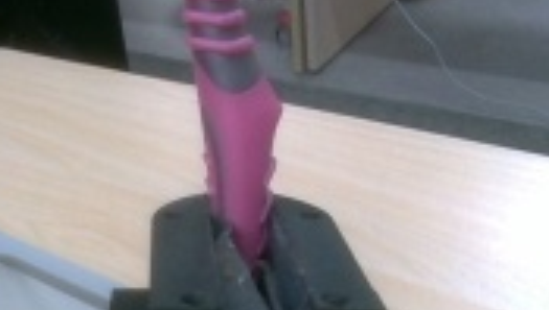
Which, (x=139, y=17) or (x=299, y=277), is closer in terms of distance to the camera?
(x=299, y=277)

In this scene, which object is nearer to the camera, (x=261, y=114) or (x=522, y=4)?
(x=261, y=114)

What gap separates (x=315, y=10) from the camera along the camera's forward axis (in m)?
1.693

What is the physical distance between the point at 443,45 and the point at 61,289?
5.757 feet

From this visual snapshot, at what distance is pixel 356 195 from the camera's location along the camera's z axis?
0.365 m

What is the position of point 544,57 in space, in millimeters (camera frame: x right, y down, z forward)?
(622, -223, 1732)

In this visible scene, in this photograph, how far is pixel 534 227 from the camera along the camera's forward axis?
0.336m

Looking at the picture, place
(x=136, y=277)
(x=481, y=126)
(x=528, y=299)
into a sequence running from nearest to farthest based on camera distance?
(x=528, y=299)
(x=136, y=277)
(x=481, y=126)

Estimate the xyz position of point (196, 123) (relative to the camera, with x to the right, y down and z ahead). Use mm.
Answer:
(-51, -20, 439)

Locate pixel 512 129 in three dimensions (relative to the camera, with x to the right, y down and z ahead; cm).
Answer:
(48.1, -4.8, 149.9)

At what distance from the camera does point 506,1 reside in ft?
6.593

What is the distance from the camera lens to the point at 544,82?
1643mm

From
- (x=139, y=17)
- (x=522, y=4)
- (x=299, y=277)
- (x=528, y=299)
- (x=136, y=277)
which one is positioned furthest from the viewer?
(x=139, y=17)

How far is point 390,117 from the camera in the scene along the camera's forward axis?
1574 millimetres

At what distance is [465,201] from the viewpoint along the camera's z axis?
354 millimetres

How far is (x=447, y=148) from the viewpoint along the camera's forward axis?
1.298 feet

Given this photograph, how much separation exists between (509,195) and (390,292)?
0.300 ft

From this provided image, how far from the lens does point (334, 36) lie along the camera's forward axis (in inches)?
70.82

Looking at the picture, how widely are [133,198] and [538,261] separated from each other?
8.04 inches

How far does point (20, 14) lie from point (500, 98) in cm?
104.1

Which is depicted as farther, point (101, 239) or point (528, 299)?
point (101, 239)

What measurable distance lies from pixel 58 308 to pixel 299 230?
10.3 centimetres

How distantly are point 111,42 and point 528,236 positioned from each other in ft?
3.676
